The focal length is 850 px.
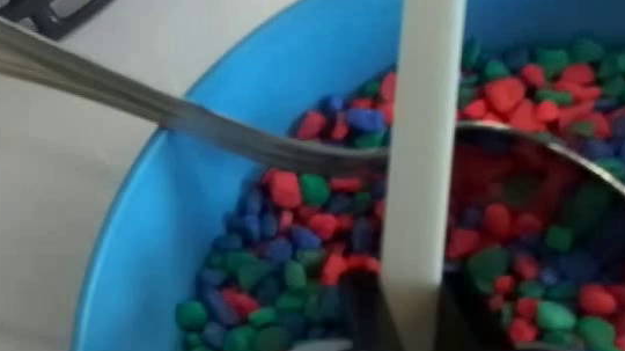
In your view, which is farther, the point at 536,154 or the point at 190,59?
the point at 190,59

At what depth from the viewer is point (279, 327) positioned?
8.40 inches

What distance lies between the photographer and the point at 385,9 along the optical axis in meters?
0.22

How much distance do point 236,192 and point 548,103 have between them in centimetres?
8.3

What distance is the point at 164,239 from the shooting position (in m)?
0.20

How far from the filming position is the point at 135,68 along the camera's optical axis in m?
0.28

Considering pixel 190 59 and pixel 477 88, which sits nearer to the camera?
pixel 477 88

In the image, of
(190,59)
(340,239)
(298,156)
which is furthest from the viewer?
(190,59)

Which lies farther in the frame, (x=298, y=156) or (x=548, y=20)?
(x=548, y=20)

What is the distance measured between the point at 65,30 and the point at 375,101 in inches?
4.35

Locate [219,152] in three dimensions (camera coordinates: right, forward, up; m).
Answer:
(-0.023, 0.212, 0.006)

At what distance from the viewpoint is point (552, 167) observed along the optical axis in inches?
8.17

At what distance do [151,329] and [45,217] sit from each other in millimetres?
74

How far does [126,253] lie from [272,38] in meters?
0.06

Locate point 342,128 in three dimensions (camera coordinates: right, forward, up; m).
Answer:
(0.008, 0.230, 0.012)

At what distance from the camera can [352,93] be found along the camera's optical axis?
236 millimetres

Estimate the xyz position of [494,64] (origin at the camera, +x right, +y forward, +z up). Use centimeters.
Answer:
(4.8, 23.2, 2.9)

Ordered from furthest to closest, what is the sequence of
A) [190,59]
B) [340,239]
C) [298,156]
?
1. [190,59]
2. [340,239]
3. [298,156]

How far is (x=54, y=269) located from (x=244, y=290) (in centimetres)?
6.7

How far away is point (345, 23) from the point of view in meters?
0.22

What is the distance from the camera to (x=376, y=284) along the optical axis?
6.25 inches

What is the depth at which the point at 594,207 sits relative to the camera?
0.20 meters

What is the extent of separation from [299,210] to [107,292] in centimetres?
6.1
